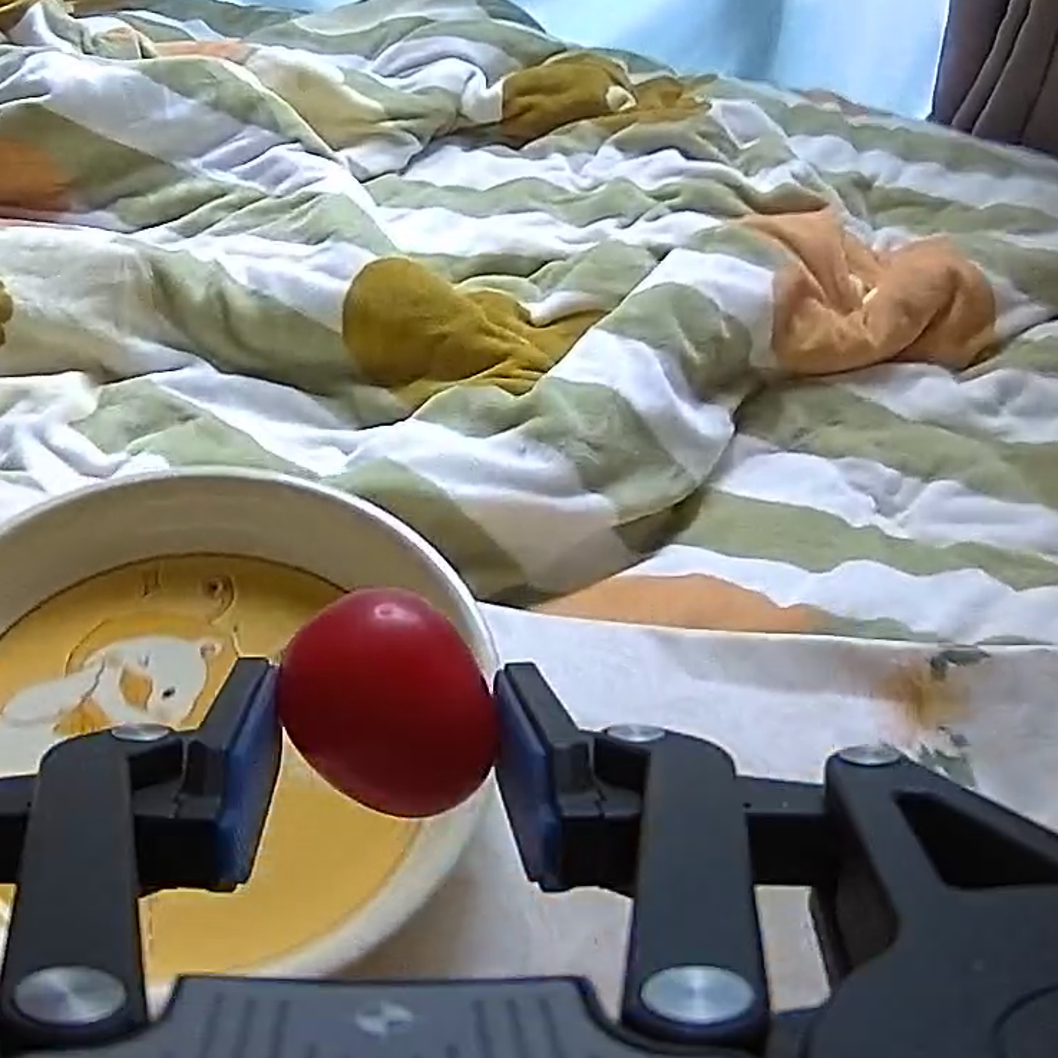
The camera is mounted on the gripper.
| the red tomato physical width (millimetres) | 31 |
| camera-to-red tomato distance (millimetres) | 131 |
